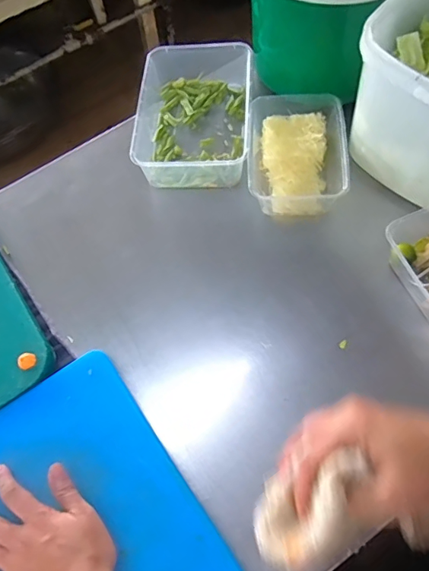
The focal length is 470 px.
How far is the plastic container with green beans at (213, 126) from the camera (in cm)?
66.3
